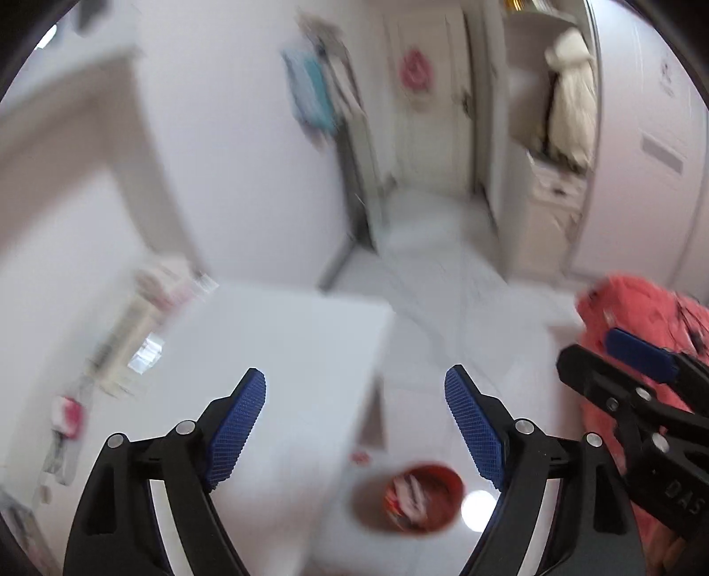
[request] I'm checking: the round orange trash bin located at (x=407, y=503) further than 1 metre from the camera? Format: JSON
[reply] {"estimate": false}
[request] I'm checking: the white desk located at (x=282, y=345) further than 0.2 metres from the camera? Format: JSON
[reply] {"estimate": true}
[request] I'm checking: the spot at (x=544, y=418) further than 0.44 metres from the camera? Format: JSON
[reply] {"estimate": true}
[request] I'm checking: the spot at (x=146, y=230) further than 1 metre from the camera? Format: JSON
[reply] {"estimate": false}
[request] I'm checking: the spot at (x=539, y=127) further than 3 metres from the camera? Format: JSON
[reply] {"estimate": false}
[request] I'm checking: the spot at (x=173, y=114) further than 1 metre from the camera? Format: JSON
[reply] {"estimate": false}
